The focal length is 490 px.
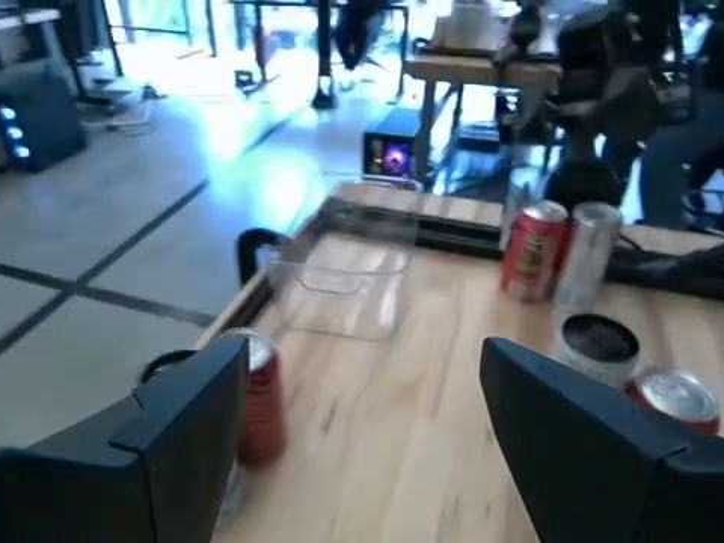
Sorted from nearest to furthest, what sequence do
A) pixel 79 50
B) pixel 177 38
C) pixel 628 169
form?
pixel 628 169 → pixel 79 50 → pixel 177 38

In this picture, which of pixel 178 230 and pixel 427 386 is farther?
pixel 178 230

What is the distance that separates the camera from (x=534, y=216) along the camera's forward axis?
1.988 ft

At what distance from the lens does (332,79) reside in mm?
4107

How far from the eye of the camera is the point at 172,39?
4.72 m

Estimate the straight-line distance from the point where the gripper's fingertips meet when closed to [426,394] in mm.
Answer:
437

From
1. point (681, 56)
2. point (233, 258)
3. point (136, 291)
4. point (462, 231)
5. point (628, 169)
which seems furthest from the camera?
point (233, 258)

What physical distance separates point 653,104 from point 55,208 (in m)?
2.84

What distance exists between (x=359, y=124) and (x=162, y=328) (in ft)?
8.05

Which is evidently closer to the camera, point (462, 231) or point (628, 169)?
point (628, 169)

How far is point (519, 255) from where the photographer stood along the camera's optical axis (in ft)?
2.09

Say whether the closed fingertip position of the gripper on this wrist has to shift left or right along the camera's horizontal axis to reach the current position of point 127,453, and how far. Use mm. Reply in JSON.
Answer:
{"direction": "left", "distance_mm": 29}

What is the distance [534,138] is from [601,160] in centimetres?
17.0

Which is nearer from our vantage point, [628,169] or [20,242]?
[628,169]

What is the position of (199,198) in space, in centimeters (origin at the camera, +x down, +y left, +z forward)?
(-41.2, 91.8, 269.5)

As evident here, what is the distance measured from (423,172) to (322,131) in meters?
1.73

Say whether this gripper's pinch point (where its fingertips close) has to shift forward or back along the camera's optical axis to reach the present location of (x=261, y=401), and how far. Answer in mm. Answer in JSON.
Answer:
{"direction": "forward", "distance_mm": 287}

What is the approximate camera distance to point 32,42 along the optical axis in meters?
3.03

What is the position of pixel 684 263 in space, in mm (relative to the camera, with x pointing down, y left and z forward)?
(-11, -424, 678)

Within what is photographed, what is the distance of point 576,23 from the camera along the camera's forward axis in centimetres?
49.1

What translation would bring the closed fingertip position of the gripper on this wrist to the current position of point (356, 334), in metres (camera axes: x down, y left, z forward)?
(0.056, 0.009, 0.483)

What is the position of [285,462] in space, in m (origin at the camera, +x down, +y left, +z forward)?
(0.179, 0.072, 0.450)

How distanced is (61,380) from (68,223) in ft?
3.79

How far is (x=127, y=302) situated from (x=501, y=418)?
81.59 inches

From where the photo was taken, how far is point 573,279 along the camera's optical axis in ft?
2.06

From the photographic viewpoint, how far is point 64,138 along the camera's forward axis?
3036mm

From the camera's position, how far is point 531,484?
88 mm
